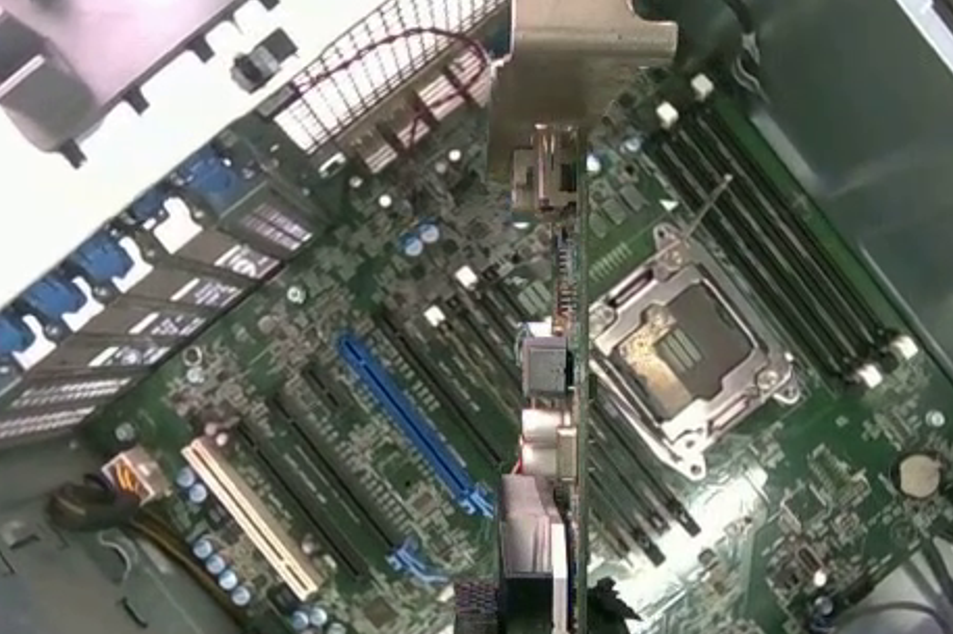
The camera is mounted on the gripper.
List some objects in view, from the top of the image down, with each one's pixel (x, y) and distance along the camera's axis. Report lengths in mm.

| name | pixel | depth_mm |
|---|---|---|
| black RAM slot | [666, 159] | 371 |
| black RAM slot | [737, 202] | 373 |
| black RAM slot | [783, 215] | 372 |
| black RAM slot | [469, 317] | 370 |
| black RAM slot | [396, 335] | 368 |
| metal CPU socket | [681, 354] | 372 |
| blue PCIe slot | [358, 356] | 368 |
| black RAM slot | [608, 427] | 372 |
| white PCI slot | [207, 462] | 362 |
| black RAM slot | [327, 466] | 368 |
| black RAM slot | [294, 497] | 364 |
| black RAM slot | [610, 514] | 372 |

